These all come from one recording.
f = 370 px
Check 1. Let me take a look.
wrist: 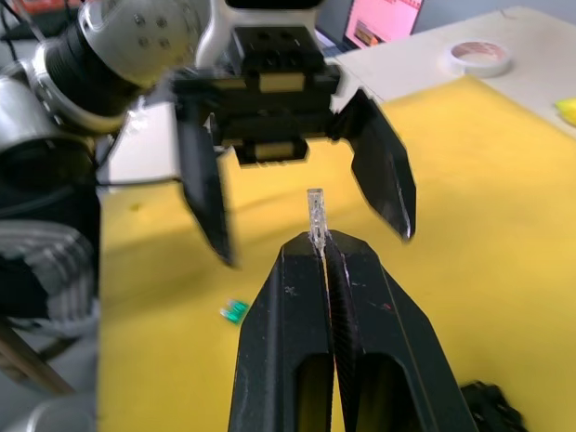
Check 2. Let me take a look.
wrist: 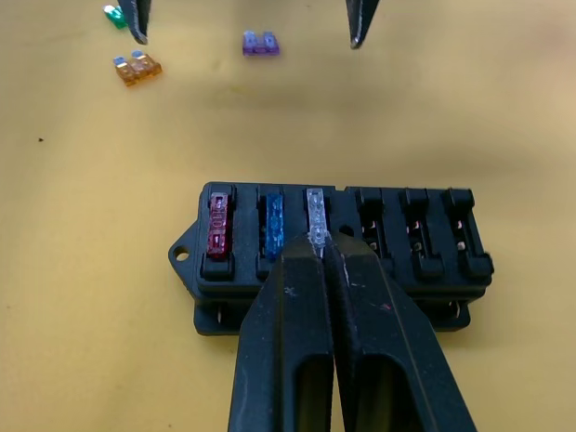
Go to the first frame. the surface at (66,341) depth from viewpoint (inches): 34.4
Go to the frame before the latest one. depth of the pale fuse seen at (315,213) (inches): 3.8
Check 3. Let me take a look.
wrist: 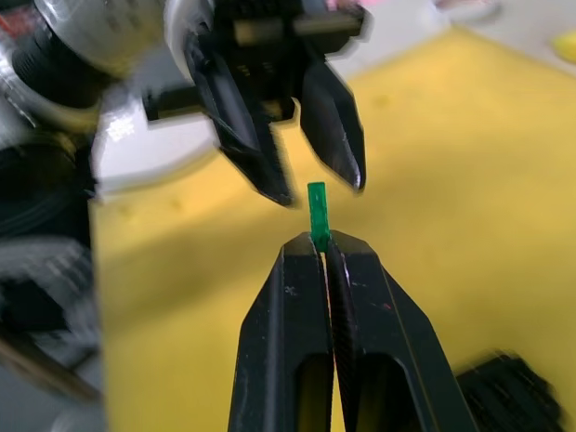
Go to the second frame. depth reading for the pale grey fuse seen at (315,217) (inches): 4.3
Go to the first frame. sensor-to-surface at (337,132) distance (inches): 7.1
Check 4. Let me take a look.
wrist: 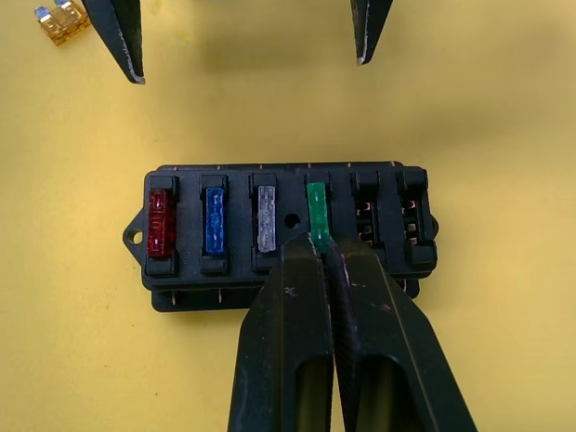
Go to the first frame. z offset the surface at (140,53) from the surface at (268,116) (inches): 1.9
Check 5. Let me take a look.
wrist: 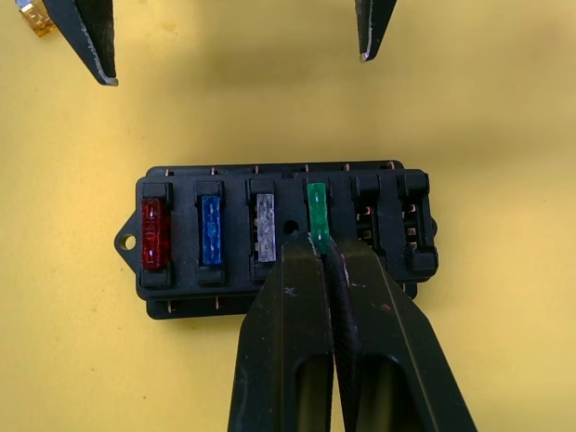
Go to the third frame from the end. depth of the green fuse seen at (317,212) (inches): 3.7
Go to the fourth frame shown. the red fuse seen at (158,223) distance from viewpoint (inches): 4.0
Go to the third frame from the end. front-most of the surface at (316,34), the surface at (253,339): surface at (253,339)
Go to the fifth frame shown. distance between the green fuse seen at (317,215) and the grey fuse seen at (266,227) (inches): 0.6
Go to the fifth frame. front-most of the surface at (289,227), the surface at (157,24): surface at (289,227)
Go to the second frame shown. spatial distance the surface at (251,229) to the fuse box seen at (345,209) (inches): 1.2
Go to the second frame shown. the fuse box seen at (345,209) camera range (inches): 4.5
